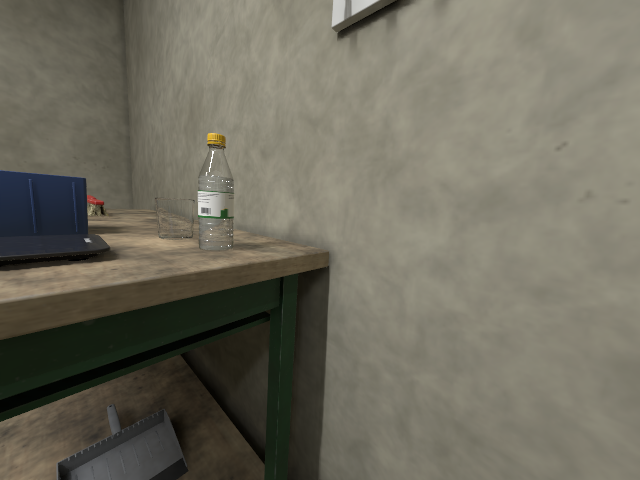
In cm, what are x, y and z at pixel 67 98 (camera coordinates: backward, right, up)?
(-153.9, -161.6, 90.5)

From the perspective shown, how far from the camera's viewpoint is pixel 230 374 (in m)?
0.925

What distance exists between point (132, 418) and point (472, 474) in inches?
39.51

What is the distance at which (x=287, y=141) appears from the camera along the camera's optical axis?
2.032ft

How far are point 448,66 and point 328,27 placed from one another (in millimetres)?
295

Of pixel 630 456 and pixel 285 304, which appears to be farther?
pixel 285 304

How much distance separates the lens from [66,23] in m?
1.491

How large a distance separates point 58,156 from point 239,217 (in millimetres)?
1661

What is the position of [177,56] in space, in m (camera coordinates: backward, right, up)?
(-1.075, -0.637, 0.820)

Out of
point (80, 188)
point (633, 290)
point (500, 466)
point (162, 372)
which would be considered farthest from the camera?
point (162, 372)

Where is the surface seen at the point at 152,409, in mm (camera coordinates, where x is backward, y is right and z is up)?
(-852, -593, -600)

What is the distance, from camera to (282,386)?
22.16 inches

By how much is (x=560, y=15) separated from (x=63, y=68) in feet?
7.861

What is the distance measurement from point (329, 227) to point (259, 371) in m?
0.559

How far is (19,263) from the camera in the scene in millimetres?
297

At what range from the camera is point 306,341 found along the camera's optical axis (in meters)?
0.620

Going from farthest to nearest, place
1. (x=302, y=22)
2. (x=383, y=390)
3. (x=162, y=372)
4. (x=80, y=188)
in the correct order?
(x=162, y=372) → (x=302, y=22) → (x=80, y=188) → (x=383, y=390)

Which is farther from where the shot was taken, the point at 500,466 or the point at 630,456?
the point at 500,466

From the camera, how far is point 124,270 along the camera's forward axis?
0.312 m

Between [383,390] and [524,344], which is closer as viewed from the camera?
[524,344]

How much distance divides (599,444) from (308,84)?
0.752 meters

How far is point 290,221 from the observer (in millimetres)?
632

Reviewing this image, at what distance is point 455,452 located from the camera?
39.3 centimetres
